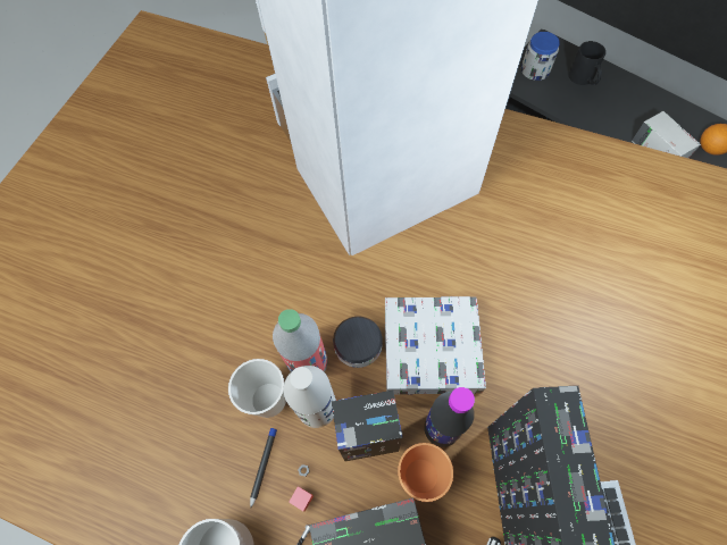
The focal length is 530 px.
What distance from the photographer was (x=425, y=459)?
0.842 meters

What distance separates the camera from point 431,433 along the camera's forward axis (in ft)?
2.650

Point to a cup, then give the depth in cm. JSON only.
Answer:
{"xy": [425, 471], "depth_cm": 83.9}

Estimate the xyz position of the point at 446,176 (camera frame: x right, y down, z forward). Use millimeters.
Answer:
(149, -171, 938)

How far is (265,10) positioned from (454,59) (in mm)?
277

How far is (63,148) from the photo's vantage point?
3.746 feet

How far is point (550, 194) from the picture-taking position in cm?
105.9

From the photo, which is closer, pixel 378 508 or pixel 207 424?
pixel 378 508

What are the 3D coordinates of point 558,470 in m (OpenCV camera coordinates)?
(0.212, 0.216, 0.573)

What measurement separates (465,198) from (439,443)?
0.480m

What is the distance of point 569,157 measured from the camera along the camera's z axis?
1.097 meters

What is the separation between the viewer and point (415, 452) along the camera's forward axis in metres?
0.804

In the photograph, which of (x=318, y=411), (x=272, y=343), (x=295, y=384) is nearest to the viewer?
(x=295, y=384)

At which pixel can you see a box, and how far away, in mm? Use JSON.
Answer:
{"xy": [433, 345], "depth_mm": 887}

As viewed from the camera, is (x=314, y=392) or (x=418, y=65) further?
(x=314, y=392)

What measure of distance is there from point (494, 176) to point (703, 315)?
0.457 m

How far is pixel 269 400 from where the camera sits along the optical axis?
89.4 centimetres

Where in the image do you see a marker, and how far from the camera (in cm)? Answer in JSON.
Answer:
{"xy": [262, 466], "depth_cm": 84.2}

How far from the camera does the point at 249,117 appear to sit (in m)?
1.165

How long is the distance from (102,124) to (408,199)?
725mm
